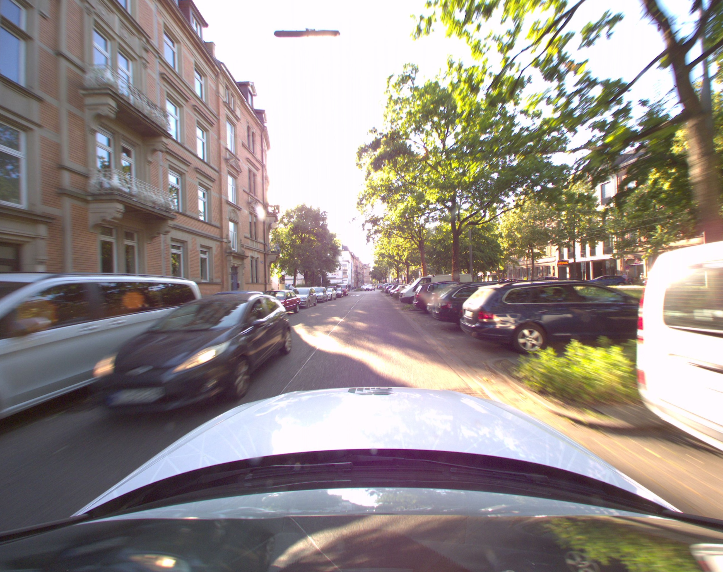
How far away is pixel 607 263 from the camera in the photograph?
44.7 m

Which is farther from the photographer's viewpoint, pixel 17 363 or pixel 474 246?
pixel 474 246

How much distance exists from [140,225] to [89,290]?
9.67m

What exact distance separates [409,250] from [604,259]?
3710 cm

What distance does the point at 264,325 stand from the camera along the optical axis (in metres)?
4.86

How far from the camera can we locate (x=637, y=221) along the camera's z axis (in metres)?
27.4

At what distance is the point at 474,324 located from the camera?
584cm

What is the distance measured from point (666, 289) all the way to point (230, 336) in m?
4.81

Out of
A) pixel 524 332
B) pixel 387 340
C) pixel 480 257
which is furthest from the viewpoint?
pixel 480 257

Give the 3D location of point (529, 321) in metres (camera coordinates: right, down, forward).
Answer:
(3.49, 0.79, 5.79)

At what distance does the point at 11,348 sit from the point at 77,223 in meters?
8.67

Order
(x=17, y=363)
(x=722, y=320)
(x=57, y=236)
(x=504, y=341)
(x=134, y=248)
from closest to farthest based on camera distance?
1. (x=722, y=320)
2. (x=17, y=363)
3. (x=504, y=341)
4. (x=57, y=236)
5. (x=134, y=248)

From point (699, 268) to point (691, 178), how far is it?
3.12 m

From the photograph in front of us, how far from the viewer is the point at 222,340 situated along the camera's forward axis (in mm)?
3871

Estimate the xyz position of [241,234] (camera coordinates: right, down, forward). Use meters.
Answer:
(-9.50, -3.75, 20.48)

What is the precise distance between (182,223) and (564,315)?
16.8 m

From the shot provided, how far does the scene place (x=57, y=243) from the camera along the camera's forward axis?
28.2 ft

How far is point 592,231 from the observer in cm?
3382

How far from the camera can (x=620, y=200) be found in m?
10.3

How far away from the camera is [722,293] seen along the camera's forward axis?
98.8 inches

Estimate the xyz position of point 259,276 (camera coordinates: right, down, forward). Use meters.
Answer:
(-9.40, -0.67, 23.86)

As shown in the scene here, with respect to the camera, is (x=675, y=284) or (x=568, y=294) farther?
(x=568, y=294)
